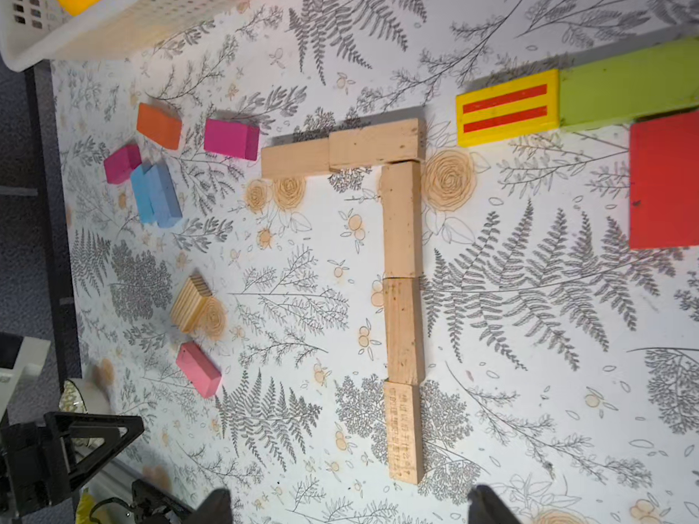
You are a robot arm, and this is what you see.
1. Judge whether pixel <242, 118> lies more than 17 cm away from the camera. Return JSON.
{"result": true}
2. Judge whether pixel <291, 256> lies more than 23 cm away from the camera. Return JSON.
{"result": true}
3. Judge whether pixel <70, 73> lies more than 20 cm away from the camera. Return JSON.
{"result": true}
4. Judge whether pixel <287, 280> lies more than 60 cm away from the camera. Return JSON.
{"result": false}
